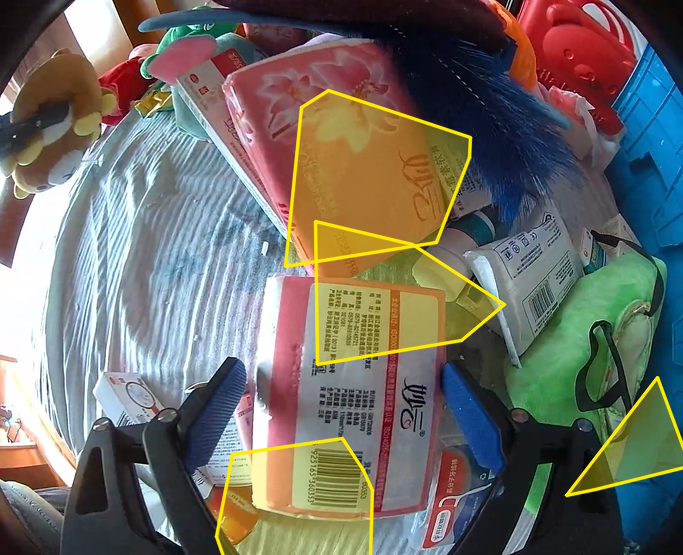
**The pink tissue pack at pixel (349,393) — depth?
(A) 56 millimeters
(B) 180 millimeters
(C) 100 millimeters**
C

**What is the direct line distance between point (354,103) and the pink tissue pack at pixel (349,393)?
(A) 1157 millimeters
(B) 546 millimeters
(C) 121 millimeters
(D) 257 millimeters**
C

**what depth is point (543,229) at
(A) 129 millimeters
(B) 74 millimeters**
A

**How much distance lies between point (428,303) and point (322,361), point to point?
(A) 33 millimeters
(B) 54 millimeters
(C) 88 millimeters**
B

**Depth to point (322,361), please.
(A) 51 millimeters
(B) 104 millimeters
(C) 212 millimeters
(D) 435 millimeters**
B

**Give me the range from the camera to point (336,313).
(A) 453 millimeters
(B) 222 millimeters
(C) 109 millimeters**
C

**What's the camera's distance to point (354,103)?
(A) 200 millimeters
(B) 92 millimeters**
B

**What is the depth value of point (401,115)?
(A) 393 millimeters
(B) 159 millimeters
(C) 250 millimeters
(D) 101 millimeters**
D

